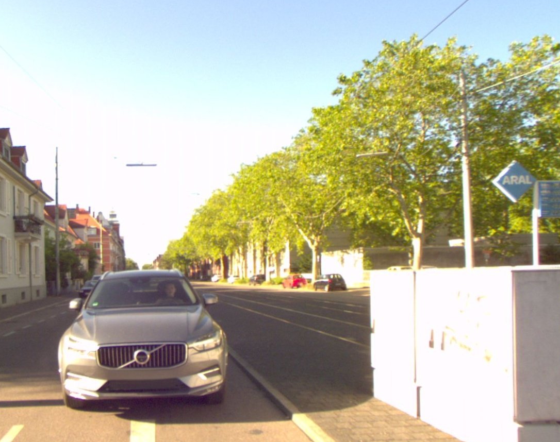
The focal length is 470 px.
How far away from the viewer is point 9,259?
2204 centimetres

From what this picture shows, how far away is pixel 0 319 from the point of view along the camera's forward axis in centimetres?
1595

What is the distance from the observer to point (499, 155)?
99.0ft

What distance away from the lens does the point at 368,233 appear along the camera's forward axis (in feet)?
247

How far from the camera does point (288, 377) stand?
708cm

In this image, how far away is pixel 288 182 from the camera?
44.3 meters

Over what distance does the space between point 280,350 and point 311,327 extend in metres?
4.10

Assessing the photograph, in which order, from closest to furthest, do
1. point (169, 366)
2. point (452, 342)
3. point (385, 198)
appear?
point (452, 342) → point (169, 366) → point (385, 198)

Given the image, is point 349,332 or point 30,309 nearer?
point 349,332

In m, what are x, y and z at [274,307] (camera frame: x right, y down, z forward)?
(-0.40, 3.80, 21.15)

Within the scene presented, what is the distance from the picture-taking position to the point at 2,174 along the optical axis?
21895mm

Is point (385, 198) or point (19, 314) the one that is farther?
point (385, 198)

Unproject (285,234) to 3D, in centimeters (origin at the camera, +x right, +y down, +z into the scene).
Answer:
(9, 149, 5340)

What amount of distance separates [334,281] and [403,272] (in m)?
5.07

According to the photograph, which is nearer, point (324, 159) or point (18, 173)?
point (18, 173)

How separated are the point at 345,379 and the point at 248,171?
173 ft

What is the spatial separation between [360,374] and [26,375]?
5.51 m

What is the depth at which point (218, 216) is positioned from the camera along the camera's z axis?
3003 inches

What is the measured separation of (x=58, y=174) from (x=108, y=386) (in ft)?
117

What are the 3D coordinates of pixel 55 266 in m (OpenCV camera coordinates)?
(-17.78, 3.36, 34.42)

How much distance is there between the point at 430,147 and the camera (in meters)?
36.6

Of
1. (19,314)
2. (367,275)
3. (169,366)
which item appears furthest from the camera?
(367,275)

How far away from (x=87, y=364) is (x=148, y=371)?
2.10 ft
